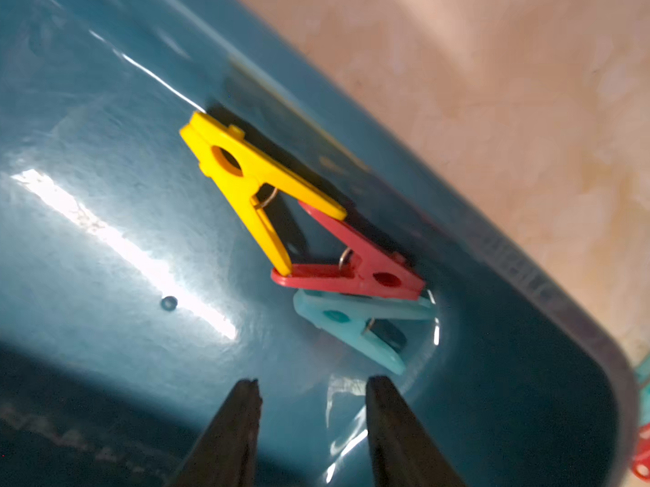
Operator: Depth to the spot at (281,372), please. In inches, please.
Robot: 5.2
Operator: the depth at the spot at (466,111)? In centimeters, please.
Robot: 11.4
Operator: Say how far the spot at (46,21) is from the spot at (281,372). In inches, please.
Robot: 5.4
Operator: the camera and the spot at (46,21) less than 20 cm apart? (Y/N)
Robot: Y
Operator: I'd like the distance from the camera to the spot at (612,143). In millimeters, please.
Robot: 129
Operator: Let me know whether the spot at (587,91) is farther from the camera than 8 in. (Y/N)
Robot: N
